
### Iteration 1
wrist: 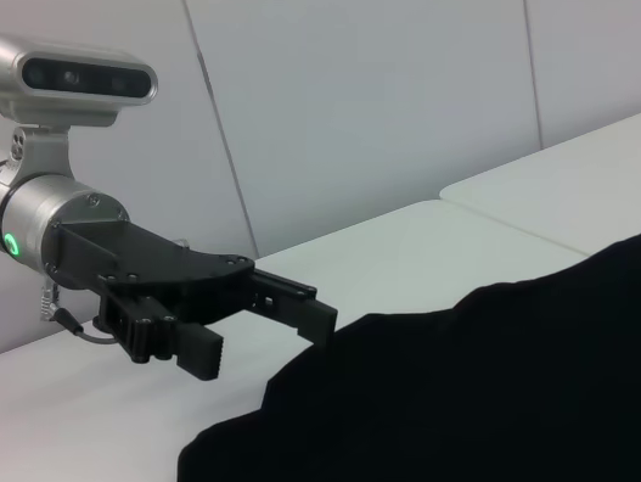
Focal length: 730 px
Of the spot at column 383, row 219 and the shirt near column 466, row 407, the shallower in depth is the shirt near column 466, row 407.
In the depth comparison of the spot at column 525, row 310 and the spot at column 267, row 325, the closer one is the spot at column 525, row 310.

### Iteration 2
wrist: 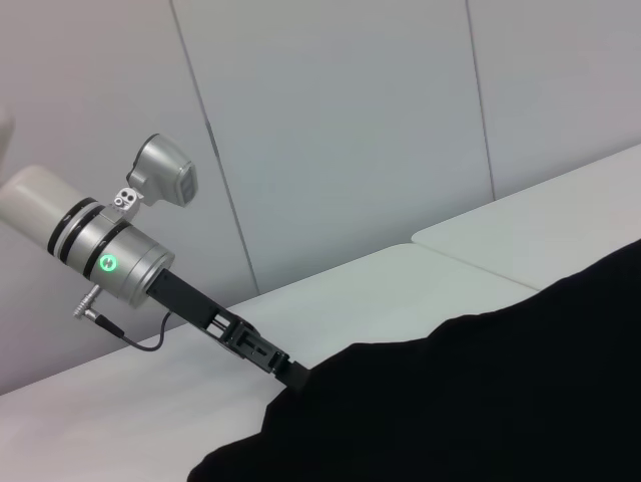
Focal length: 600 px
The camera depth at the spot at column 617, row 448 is 37.5 cm.
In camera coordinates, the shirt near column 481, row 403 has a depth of 45.1 cm.

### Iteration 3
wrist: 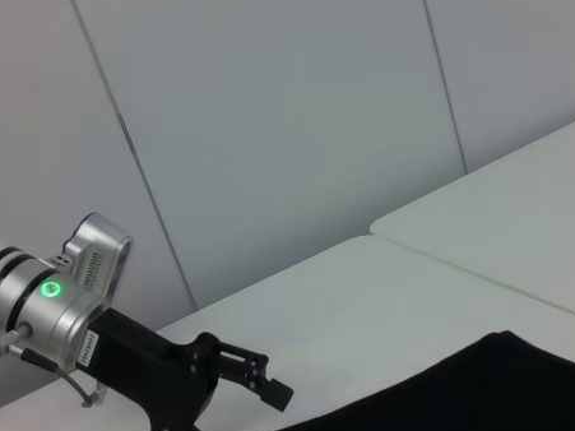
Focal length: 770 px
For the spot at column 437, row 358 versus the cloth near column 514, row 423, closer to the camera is the cloth near column 514, row 423.
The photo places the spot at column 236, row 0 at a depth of 83.7 cm.

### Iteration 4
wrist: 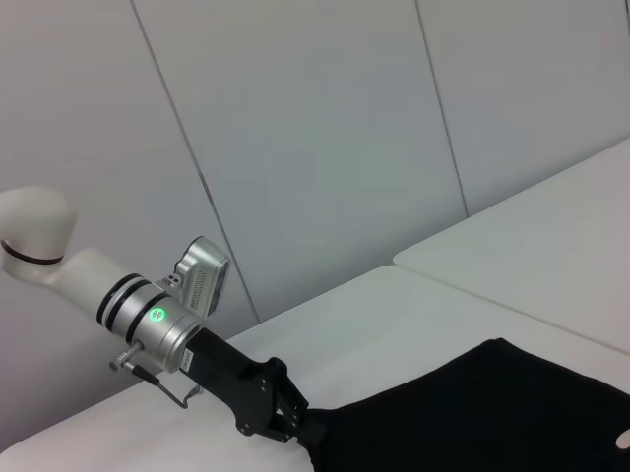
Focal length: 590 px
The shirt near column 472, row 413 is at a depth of 51.2 cm.
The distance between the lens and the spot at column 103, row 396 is 84.6 cm.
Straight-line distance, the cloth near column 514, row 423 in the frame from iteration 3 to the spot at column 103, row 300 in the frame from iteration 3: 28.6 cm.
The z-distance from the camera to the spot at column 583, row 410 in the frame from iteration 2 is 41.5 cm.

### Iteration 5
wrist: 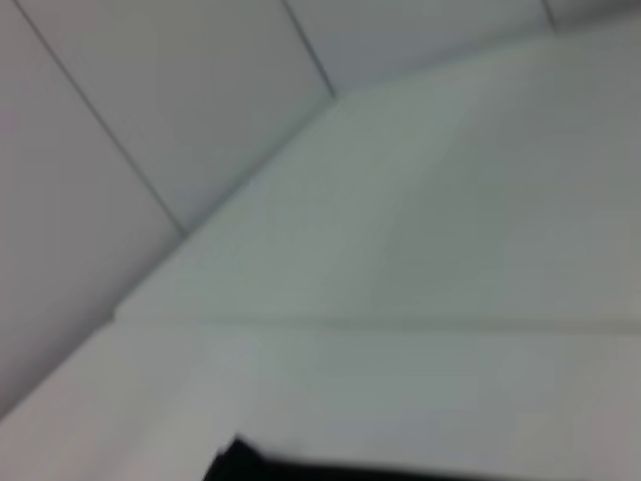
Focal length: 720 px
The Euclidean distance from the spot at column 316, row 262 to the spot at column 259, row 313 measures 8.5 cm.
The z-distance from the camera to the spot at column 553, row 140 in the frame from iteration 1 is 94.5 cm.
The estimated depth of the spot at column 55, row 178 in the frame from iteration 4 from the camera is 77.3 cm.
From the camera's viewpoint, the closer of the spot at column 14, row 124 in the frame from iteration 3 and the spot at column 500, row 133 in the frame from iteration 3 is the spot at column 14, row 124 in the frame from iteration 3.
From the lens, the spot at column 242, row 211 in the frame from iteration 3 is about 90.5 cm away.
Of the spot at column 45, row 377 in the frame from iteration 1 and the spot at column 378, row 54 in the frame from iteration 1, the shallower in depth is the spot at column 45, row 377 in the frame from iteration 1.
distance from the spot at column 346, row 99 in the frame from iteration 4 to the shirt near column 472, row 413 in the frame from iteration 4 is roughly 51.5 cm
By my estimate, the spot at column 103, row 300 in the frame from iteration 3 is 54.1 cm from the camera.
